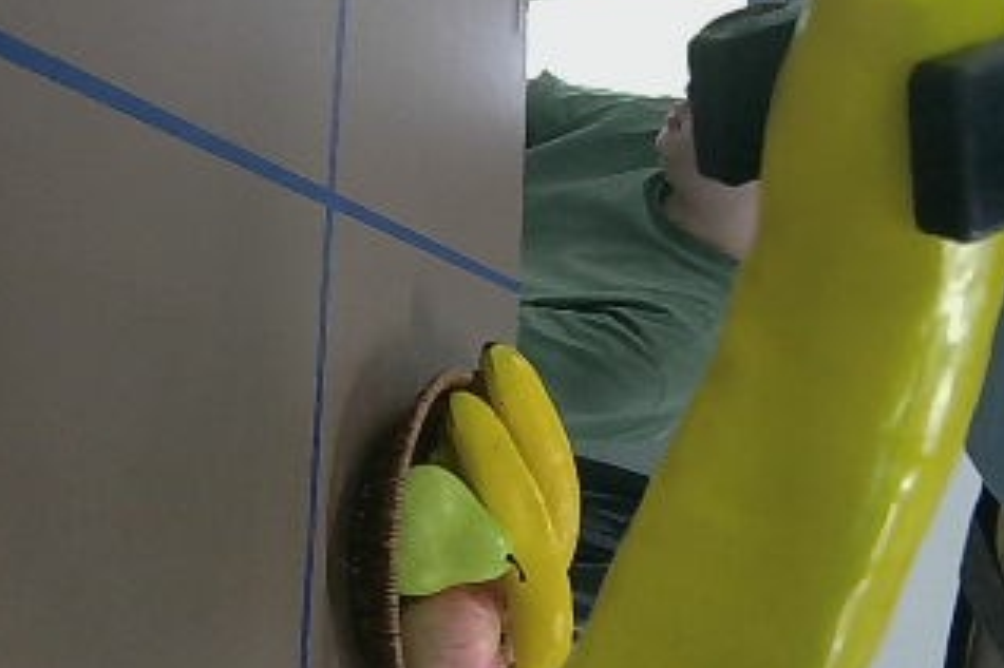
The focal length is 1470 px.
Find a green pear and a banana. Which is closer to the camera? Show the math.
Green pear: at (454, 546), depth ≈ 86.2 cm
Banana: at (511, 381), depth ≈ 96.7 cm
Depths: 86.2 < 96.7
Closer to the camera: green pear
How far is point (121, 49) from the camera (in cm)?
65.5
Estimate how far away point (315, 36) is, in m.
0.853
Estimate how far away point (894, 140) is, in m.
0.173
